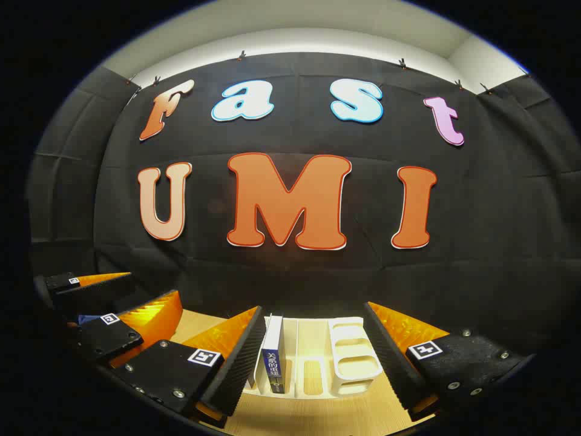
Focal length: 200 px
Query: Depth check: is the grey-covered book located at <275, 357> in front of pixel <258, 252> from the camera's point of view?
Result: Yes
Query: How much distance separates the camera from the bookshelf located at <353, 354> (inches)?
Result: I'd say 12.8 in.
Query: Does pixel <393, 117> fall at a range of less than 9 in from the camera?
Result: No
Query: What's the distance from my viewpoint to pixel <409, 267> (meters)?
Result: That's 0.571 m.
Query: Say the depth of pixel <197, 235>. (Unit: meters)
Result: Maybe 0.605 m.
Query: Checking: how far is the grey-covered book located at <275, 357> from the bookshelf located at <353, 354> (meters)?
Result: It comes to 0.187 m.
